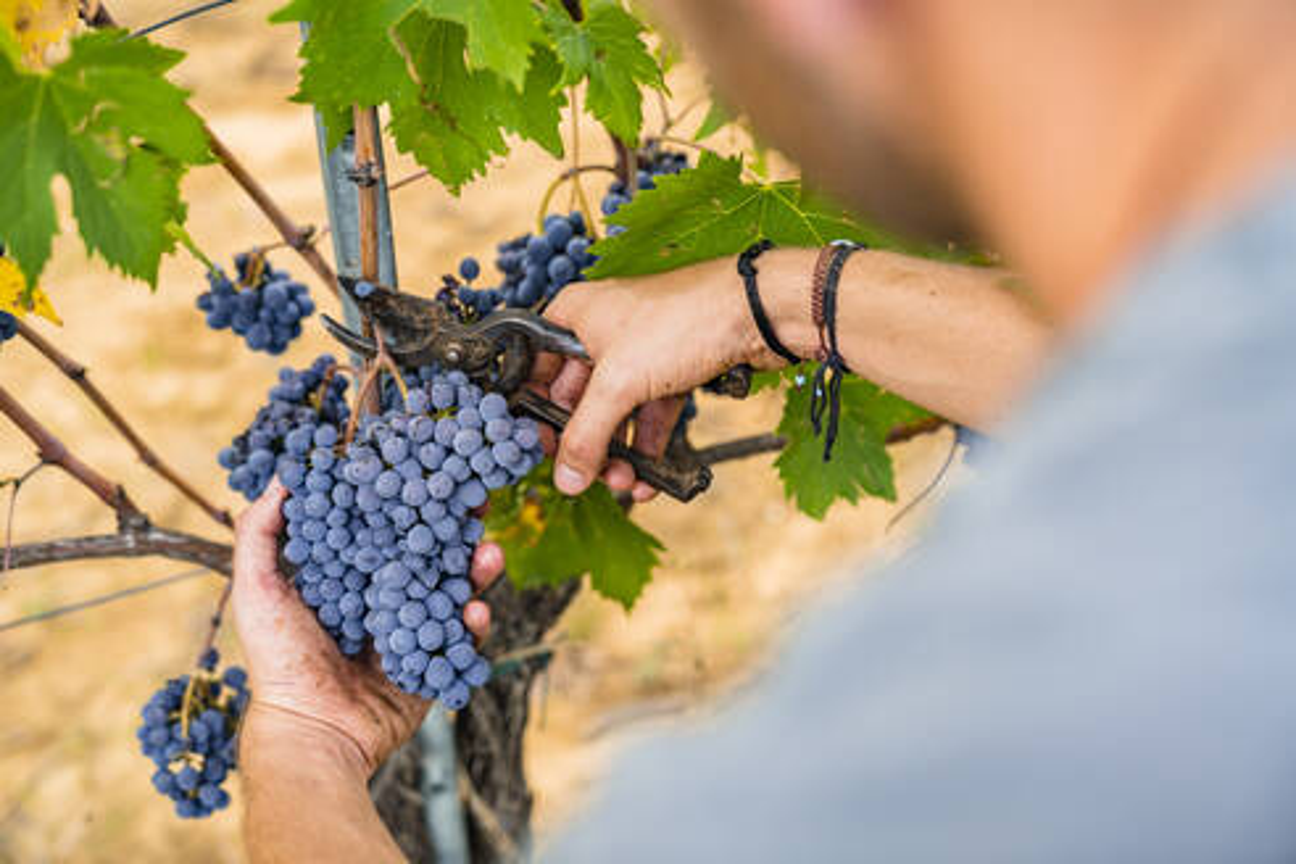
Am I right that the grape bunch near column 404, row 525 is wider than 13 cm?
No
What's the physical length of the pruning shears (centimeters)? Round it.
19 cm
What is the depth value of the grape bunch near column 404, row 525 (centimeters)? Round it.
80 cm
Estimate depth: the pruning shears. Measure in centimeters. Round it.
85 cm
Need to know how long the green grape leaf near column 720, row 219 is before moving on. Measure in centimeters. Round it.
15 cm
